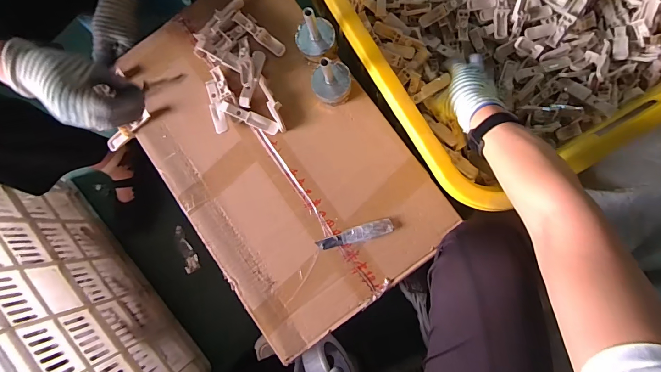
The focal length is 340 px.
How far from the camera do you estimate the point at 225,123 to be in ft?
1.869

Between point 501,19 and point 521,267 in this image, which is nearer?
point 521,267

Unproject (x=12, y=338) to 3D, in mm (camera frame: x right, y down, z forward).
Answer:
(-499, 239, 559)

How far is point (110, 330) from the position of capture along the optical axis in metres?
0.724

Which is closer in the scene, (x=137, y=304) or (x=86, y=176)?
(x=137, y=304)

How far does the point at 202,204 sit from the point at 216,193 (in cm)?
2.8

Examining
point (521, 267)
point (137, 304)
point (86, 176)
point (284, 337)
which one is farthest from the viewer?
point (86, 176)

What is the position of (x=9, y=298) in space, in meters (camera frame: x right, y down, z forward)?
(-0.550, 0.192, 0.609)

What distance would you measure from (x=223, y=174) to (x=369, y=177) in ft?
0.804

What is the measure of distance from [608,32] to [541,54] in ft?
0.535

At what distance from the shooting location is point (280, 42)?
577mm

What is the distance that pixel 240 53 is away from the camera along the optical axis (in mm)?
574

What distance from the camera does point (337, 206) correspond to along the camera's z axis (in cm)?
55.5

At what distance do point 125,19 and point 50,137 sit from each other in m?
0.346

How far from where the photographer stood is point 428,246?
53.3cm

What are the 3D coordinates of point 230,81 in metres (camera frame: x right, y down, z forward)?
(-0.171, -0.179, 0.586)

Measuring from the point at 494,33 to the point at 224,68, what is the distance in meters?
0.482

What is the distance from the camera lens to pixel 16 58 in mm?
433

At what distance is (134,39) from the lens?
62.3 centimetres

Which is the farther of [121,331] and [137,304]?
[137,304]

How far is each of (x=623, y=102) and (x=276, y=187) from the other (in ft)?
2.050

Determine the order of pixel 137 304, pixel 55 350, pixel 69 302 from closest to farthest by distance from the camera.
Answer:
pixel 55 350
pixel 69 302
pixel 137 304

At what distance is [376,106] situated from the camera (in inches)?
22.08
